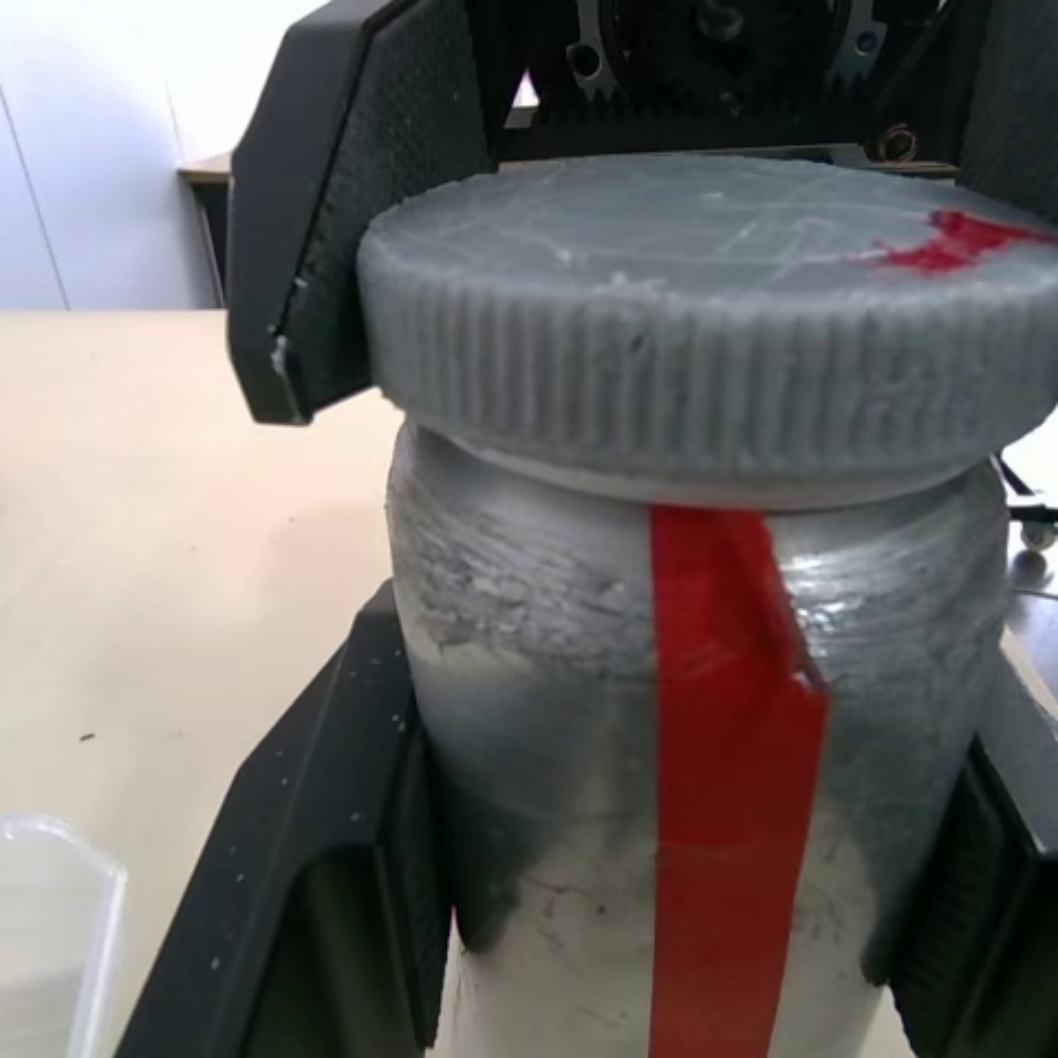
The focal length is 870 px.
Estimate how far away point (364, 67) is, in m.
0.063
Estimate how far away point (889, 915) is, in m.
0.066
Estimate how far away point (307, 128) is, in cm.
6.1
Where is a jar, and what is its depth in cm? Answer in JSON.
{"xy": [728, 752], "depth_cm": 5.6}
